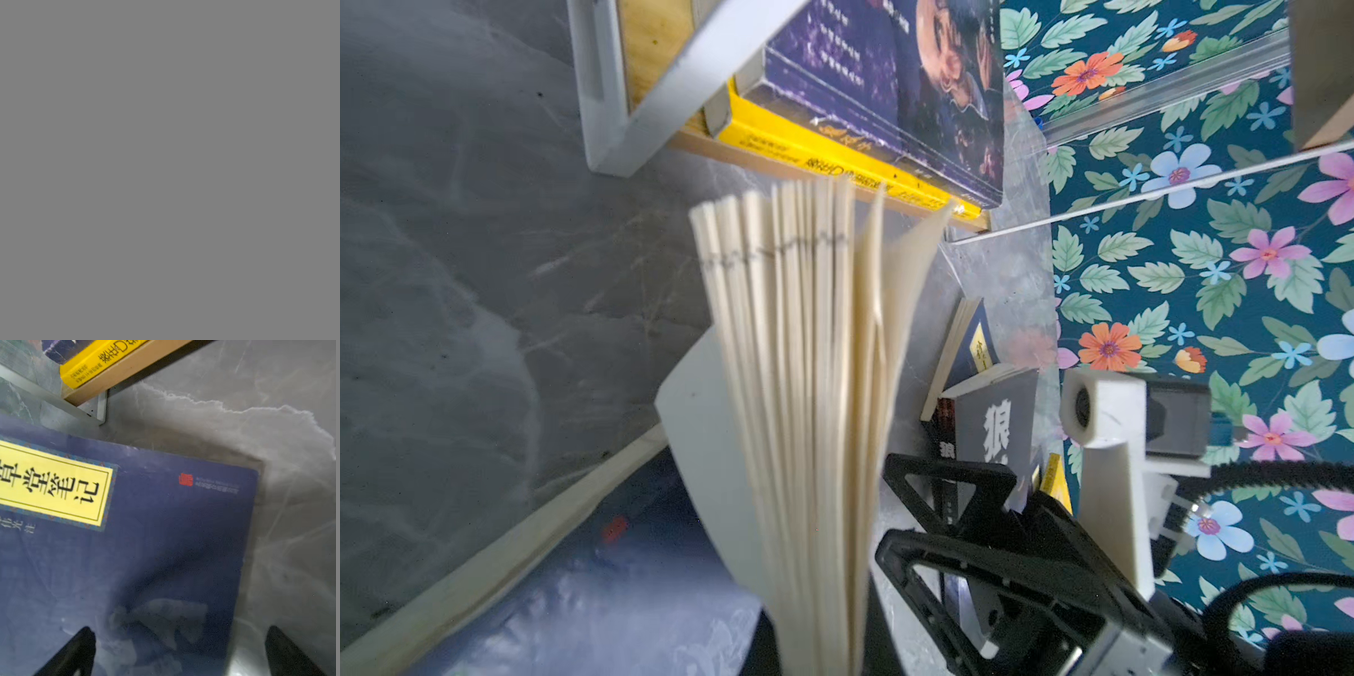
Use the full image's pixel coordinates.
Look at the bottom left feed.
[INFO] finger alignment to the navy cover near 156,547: 1 cm to the left, 2 cm up
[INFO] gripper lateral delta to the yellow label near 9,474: 9 cm to the left
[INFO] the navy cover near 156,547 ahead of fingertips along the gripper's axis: 3 cm
